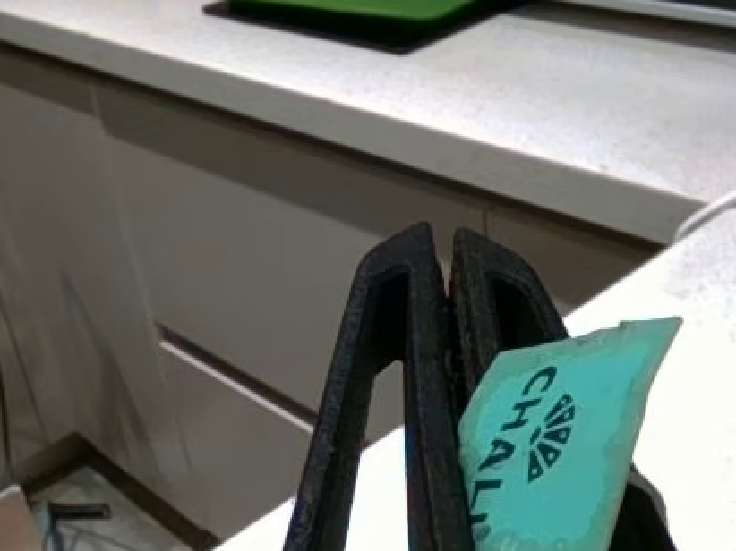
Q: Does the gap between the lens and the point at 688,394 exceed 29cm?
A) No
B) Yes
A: B
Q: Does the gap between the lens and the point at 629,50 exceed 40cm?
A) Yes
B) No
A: A
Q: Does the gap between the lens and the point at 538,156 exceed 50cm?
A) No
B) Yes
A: B
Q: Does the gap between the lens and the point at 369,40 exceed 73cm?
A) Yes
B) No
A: A
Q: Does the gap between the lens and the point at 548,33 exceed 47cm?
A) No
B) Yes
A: B
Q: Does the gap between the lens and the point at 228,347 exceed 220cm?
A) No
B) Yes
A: A
